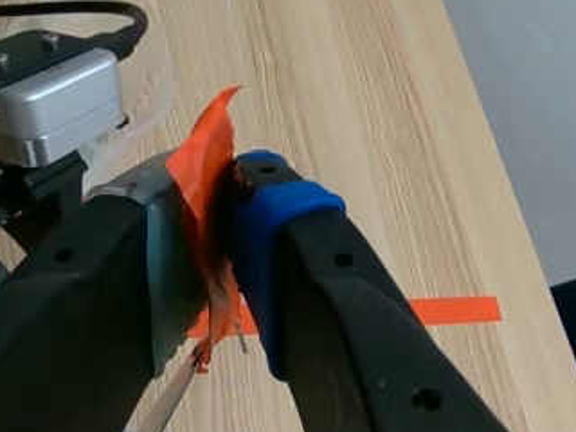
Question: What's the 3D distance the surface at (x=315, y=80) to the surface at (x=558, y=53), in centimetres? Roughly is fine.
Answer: The real-world distance between the surface at (x=315, y=80) and the surface at (x=558, y=53) is approximately 56 centimetres.

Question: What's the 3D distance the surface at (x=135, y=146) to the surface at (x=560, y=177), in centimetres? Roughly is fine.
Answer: The real-world distance between the surface at (x=135, y=146) and the surface at (x=560, y=177) is approximately 87 centimetres.

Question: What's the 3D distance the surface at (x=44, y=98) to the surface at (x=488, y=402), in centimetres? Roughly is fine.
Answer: The real-world distance between the surface at (x=44, y=98) and the surface at (x=488, y=402) is approximately 41 centimetres.

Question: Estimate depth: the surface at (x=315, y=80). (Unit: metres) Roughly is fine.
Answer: Relative to the camera, the surface at (x=315, y=80) sits at a depth of 0.57 metres.

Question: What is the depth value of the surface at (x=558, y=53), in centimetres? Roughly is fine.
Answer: The surface at (x=558, y=53) sits 98 centimetres from the camera.

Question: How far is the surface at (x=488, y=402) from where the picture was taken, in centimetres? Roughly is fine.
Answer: The distance between the lens and the surface at (x=488, y=402) is 51 centimetres.

